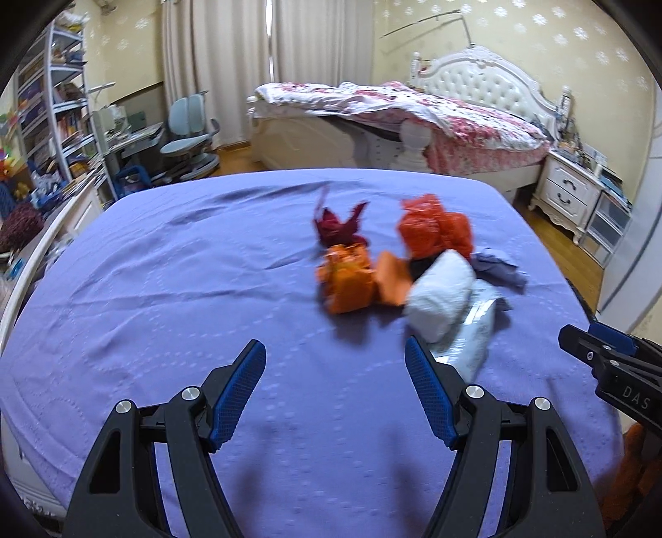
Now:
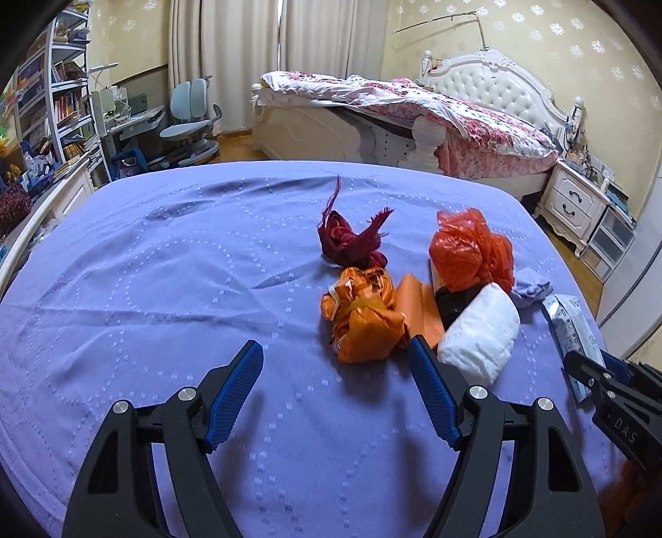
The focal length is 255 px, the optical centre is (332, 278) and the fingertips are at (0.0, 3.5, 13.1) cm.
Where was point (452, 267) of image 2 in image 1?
[414, 240]
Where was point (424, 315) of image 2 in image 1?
[398, 279]
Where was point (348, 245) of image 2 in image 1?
[337, 232]
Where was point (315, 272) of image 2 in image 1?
[313, 255]
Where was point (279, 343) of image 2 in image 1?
[286, 305]
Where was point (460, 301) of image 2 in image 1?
[425, 265]
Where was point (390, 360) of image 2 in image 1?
[372, 313]
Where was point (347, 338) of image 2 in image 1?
[336, 295]
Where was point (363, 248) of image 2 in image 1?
[347, 233]
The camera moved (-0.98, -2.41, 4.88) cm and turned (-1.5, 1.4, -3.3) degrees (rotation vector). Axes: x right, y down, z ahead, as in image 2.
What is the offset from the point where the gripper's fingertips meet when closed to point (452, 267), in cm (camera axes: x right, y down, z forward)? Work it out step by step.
Same point in image 1: (414, 240)
Lens distortion: too large to triangulate
Depth by eye ≈ 13.7 cm
Right of the camera ≈ 7.0 cm
Down from the camera ≈ -0.6 cm
From the fingertips = (right, down, depth) − fingertips = (7.0, -0.6, 13.7) − (0.0, 3.5, 13.1) = (7.0, -4.1, 0.6) cm
If I closed now, would that point be between the fingertips? no
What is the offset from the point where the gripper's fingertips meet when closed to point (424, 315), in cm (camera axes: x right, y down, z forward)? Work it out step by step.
Same point in image 1: (398, 279)
Lens distortion: small
Corrected for the turn = (398, 279) rotated by (1.5, -1.4, 3.3) degrees = (391, 276)
Parallax in y = 276 − 315 = -39 px
Pixels from centre = 276 − 278 = -2 px
Depth = (focal length × move down − pixels from centre × move ahead) ÷ parallax = (255 × (-2.41) − (-2) × 4.88) ÷ (-39) = (-614.55 − (-9.76)) ÷ (-39) = -604.79 ÷ (-39) = 15.5 cm
Right of the camera ≈ 5.9 cm
Down from the camera ≈ 2.4 cm
From the fingertips = (right, down, depth) − fingertips = (5.9, 2.4, 15.5) − (0.0, 3.5, 13.1) = (5.9, -1.1, 2.4) cm
If I closed now, would that point be between the fingertips? no
